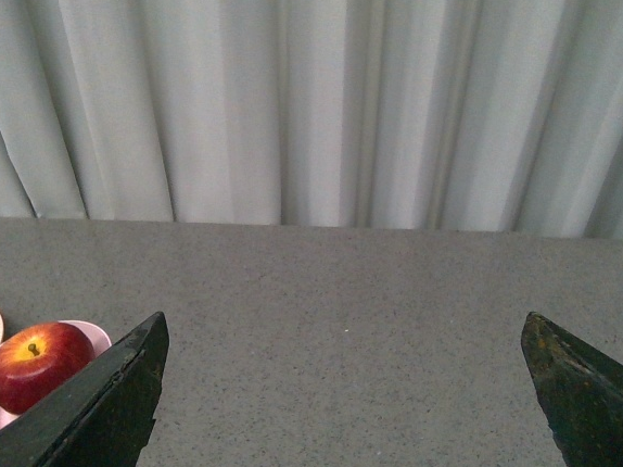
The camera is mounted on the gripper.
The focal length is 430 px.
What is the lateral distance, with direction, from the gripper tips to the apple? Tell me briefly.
For the apple: 22.5 cm left.
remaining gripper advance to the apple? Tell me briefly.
17.8 cm more.
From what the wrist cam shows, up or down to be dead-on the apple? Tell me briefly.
Down, in the image.
